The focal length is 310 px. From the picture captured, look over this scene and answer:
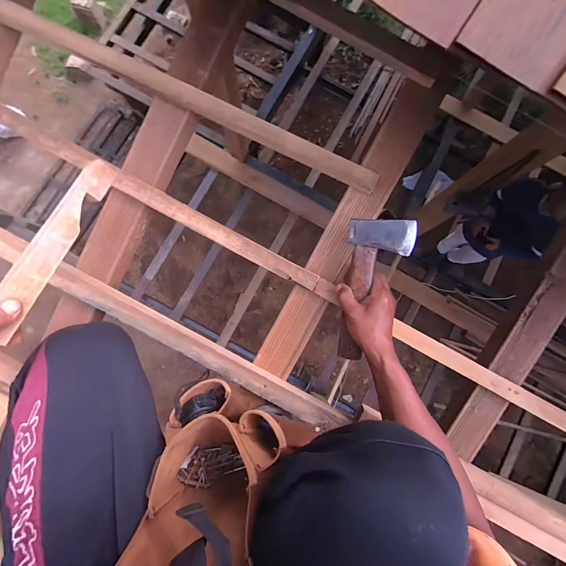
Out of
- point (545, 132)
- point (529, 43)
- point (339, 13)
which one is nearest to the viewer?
point (529, 43)

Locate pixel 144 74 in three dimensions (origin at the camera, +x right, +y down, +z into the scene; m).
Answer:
(-0.221, -0.336, 0.510)

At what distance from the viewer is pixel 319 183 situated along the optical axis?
2.664 metres

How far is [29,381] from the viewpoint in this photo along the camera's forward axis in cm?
42.3

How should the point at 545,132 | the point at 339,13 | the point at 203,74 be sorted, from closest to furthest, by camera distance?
1. the point at 339,13
2. the point at 203,74
3. the point at 545,132

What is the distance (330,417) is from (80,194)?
0.508 meters

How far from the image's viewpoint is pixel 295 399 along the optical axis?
1.800ft

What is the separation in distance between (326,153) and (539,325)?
1.535 ft

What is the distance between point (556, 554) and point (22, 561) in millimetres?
822

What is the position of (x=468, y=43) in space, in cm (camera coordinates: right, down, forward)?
(14.9, -19.1, 23.9)

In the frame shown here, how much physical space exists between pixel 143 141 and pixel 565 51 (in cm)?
56.8

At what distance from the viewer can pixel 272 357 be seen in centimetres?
57.3

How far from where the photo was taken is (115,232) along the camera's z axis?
0.565 metres

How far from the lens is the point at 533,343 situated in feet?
1.715

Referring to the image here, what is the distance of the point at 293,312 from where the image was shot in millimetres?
562

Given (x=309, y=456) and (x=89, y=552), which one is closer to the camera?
(x=309, y=456)

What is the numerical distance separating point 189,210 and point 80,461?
14.94 inches

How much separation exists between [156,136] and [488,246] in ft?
6.845

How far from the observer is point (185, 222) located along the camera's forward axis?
1.742ft

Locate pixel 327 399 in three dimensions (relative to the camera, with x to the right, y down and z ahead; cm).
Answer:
(39.9, 100.7, 264.4)

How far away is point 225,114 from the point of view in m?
0.518

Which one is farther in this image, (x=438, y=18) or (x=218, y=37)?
(x=218, y=37)
